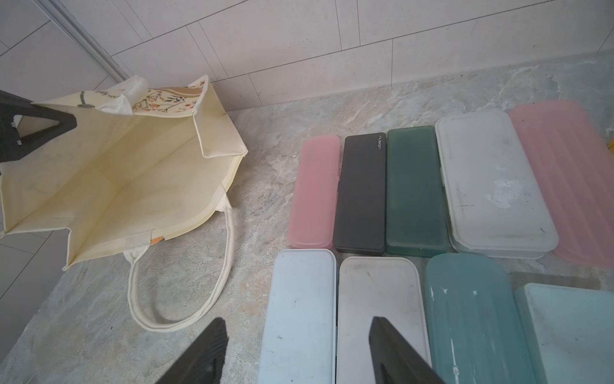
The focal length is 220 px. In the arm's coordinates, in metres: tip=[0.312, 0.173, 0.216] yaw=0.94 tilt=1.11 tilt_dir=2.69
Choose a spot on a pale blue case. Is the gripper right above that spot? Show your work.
Pale blue case: pixel (298, 309)
Where the gripper would land: (354, 349)
Error right in the picture ~ -0.065 m
Error up in the picture ~ 0.039 m
Picture right, in the arm's axes = (cos(yaw), sin(yaw)) = (cos(0.94), sin(0.94)) = (0.590, 0.808)
Picture up, in the arm's axes = (-sin(yaw), cos(yaw)) = (-0.808, 0.590)
Move = error right * picture right + error up * picture up = -0.065 * (0.590, 0.808) + 0.039 * (-0.808, 0.590) = (-0.070, -0.030) m
Goal = tip + move = (0.312, 0.173) + (-0.070, -0.030) = (0.242, 0.143) m
Distance to move = sqrt((-0.070)**2 + (-0.030)**2) = 0.076 m
Lined up (within 0.02 m)? 0.076 >= 0.02, so no
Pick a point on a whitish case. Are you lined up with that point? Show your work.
Whitish case: pixel (375, 292)
Where the gripper would land: (354, 349)
Error right in the picture ~ 0.030 m
Error up in the picture ~ 0.052 m
Picture right, in the arm's axes = (cos(yaw), sin(yaw)) = (cos(0.94), sin(0.94)) = (0.590, 0.808)
Picture up, in the arm's axes = (-sin(yaw), cos(yaw)) = (-0.808, 0.590)
Move = error right * picture right + error up * picture up = 0.030 * (0.590, 0.808) + 0.052 * (-0.808, 0.590) = (-0.024, 0.055) m
Goal = tip + move = (0.312, 0.173) + (-0.024, 0.055) = (0.288, 0.228) m
Distance to move = sqrt((-0.024)**2 + 0.055**2) = 0.060 m
Lined up (within 0.02 m)? 0.060 >= 0.02, so no
